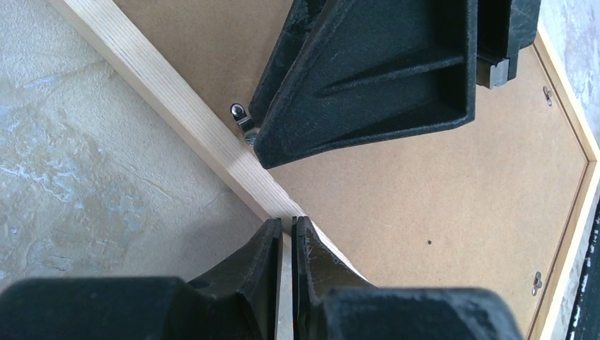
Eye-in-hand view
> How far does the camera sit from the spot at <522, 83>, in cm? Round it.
Around 29 cm.
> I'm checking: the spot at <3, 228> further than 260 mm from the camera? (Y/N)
N
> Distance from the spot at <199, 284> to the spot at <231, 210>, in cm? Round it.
Around 9 cm.
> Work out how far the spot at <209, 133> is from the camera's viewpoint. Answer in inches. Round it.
The camera is 5 in from the spot at <209, 133>.
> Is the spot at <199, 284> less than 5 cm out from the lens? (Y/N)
N
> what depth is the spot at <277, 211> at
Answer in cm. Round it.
Somewhere near 15 cm.
